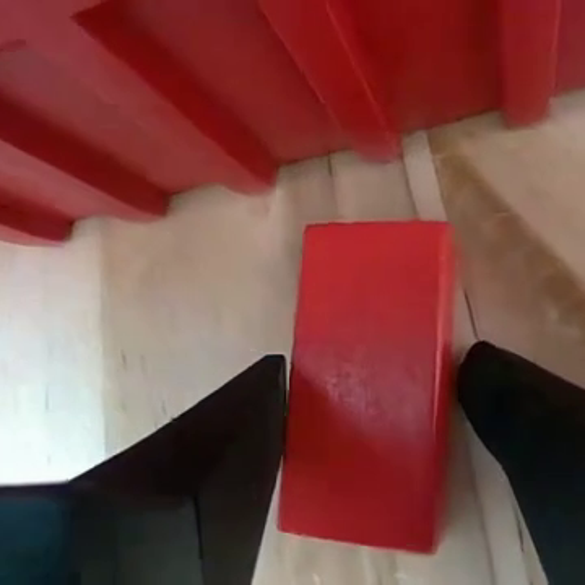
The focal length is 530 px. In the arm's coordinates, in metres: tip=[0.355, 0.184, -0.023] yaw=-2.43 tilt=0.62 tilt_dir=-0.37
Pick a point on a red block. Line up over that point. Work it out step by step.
Red block: at (368, 382)
Where the gripper would land: (402, 382)
Gap right in the image ≈ -0.004 m
Gap up in the image ≈ 0.000 m
Image right, in the arm's axes = (cos(yaw), sin(yaw)) = (cos(-2.43), sin(-2.43)) = (-0.757, -0.653)
Image up, in the arm's axes = (-sin(yaw), cos(yaw)) = (0.653, -0.757)
Move = gap right · image right + gap up · image up = -0.004 · (-0.757, -0.653) + 0.000 · (0.653, -0.757) = (0.003, 0.003) m
Goal = tip + move = (0.355, 0.184) + (0.003, 0.003) = (0.358, 0.187) m
Length of the move = √(0.003² + 0.003²) = 0.004 m
Lined up to begin with (within 0.02 m)? 0.004 < 0.02, so yes
